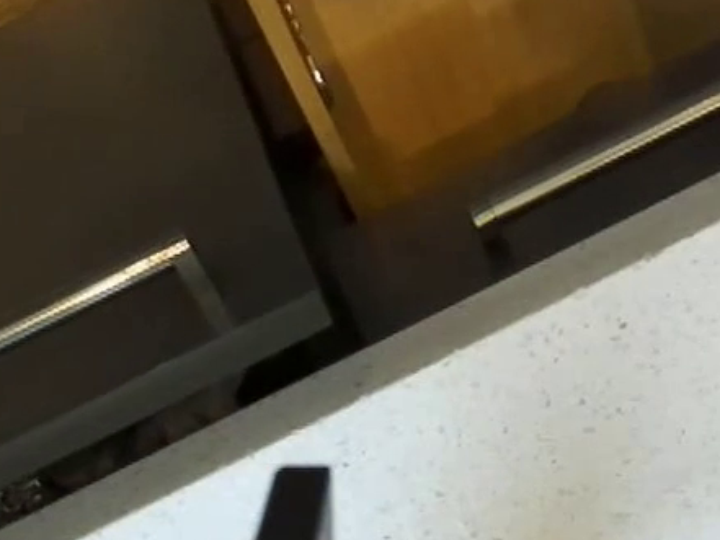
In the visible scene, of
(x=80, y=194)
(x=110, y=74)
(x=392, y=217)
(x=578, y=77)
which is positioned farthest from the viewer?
(x=110, y=74)

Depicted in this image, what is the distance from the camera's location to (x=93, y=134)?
84.2 cm

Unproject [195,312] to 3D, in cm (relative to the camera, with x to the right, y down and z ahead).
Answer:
(-7.3, 2.0, 53.9)

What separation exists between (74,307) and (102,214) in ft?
0.52

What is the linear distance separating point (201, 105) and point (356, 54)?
10.9cm

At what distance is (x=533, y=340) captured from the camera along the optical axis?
50.0 cm

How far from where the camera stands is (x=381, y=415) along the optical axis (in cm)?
50.0

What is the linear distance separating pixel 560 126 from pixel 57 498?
323 mm

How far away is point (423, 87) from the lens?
776mm

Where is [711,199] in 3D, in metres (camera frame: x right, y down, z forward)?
(0.149, -0.030, 0.506)

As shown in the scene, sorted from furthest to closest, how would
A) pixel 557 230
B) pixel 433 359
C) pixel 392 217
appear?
pixel 392 217, pixel 557 230, pixel 433 359

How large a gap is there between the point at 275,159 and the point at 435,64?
117 millimetres

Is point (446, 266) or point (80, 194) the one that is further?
point (80, 194)

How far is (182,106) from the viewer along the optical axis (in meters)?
0.80

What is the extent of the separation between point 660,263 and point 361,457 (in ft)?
0.49

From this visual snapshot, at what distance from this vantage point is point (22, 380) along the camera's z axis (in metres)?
0.55

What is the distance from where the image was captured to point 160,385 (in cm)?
52.0

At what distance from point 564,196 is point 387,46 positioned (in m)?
0.22

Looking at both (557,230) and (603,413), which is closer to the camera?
(603,413)

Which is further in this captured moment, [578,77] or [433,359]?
[578,77]

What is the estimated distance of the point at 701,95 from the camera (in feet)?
1.88

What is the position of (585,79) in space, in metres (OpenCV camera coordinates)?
(0.148, -0.124, 0.794)

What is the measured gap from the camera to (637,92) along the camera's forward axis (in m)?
0.63
